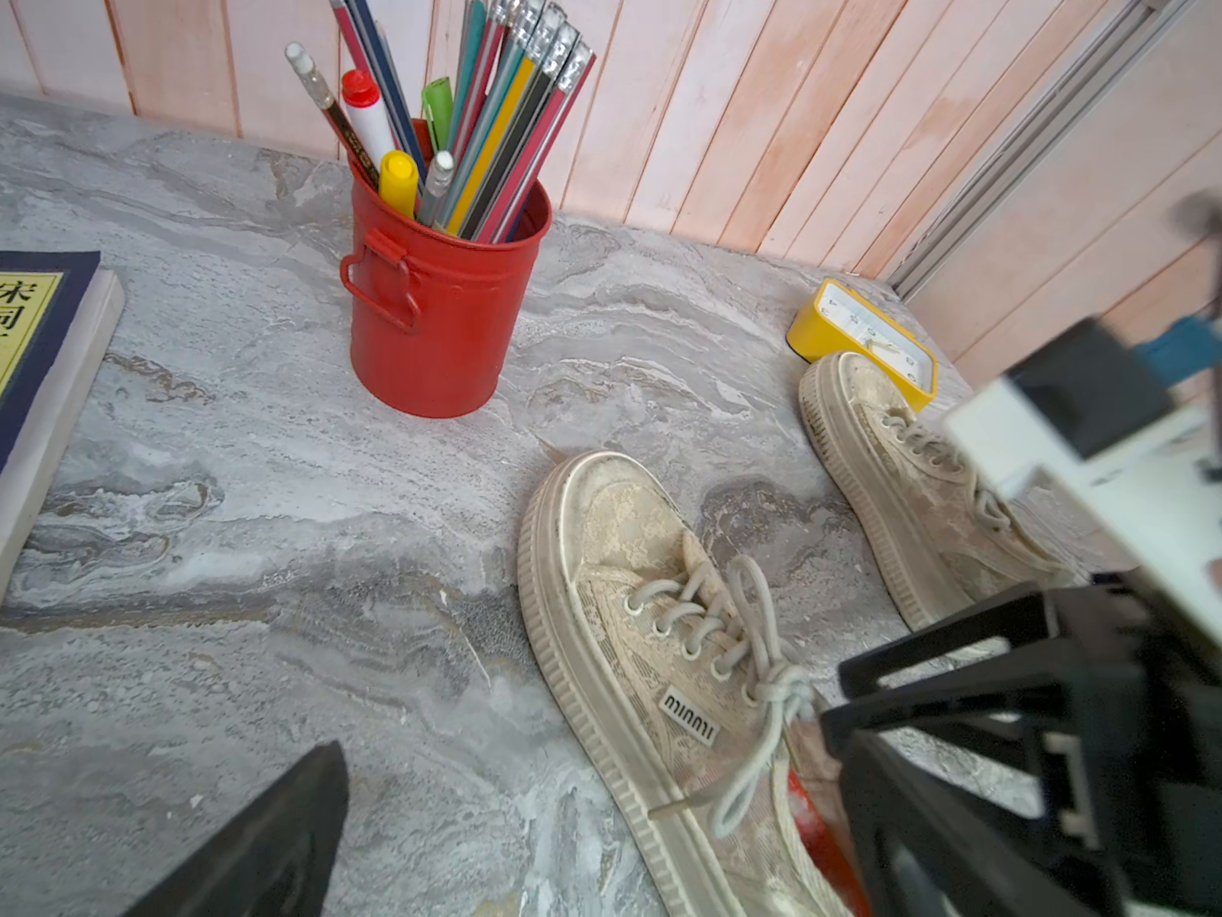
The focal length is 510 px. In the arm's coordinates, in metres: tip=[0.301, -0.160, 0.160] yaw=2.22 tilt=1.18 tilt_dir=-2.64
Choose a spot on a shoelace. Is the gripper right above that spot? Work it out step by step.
Shoelace: pixel (779, 692)
Going straight down, the gripper lands at: (462, 844)
Gap right in the picture ≈ 0.091 m
Gap up in the picture ≈ 0.037 m
Picture right, in the arm's axes = (cos(yaw), sin(yaw)) = (cos(2.22), sin(2.22)) = (-0.605, 0.797)
Picture up, in the arm's axes = (-sin(yaw), cos(yaw)) = (-0.797, -0.605)
Move = gap right × picture right + gap up × picture up = 0.091 × (-0.605, 0.797) + 0.037 × (-0.797, -0.605) = (-0.085, 0.050) m
New position = tip + move = (0.301, -0.160) + (-0.085, 0.050) = (0.216, -0.110) m
Distance to move = √((-0.085)² + 0.050²) = 0.099 m
Lined up (within 0.02 m)? 0.099 ≥ 0.02, so no
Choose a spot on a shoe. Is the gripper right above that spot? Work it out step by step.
Shoe: pixel (677, 685)
Going straight down, the gripper lands at: (462, 844)
Gap right in the picture ≈ 0.070 m
Gap up in the picture ≈ 0.048 m
Picture right, in the arm's axes = (cos(yaw), sin(yaw)) = (cos(2.22), sin(2.22)) = (-0.605, 0.797)
Picture up, in the arm's axes = (-sin(yaw), cos(yaw)) = (-0.797, -0.605)
Move = gap right × picture right + gap up × picture up = 0.070 × (-0.605, 0.797) + 0.048 × (-0.797, -0.605) = (-0.081, 0.027) m
New position = tip + move = (0.301, -0.160) + (-0.081, 0.027) = (0.220, -0.133) m
Distance to move = √((-0.081)² + 0.027²) = 0.085 m
Lined up (within 0.02 m)? 0.085 ≥ 0.02, so no
